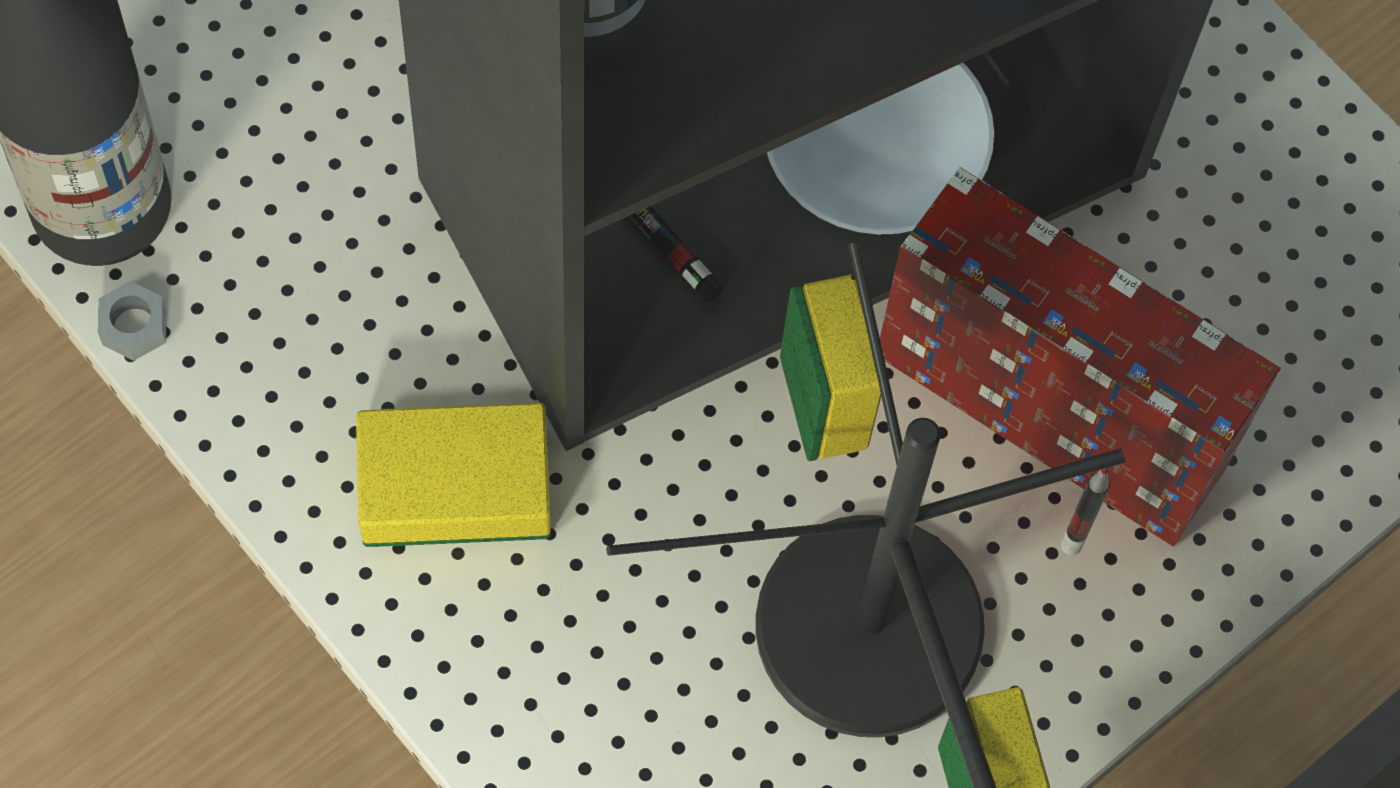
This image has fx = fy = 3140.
**Question:** In the real world, how wide is the box at (1069, 354) (meters)? Round it.
**Answer:** ~0.2 m

**Question:** narrower than 0.018 m, the nut? (yes/no)
**Answer:** No

**Question:** how far is it the marker at (1085, 513) to the box at (1069, 354)
(Unit: meters) Round it.
**Answer:** ~0.1 m

**Question:** Compute the depth of the sponge at (830, 368) in camera coordinates. (Unit: meters) Round it.
**Answer:** ~1.6 m

**Question:** how far away is the sponge at (830, 368) from the nut at (126, 302)
(Unit: meters) Round it.
**Answer:** ~0.5 m

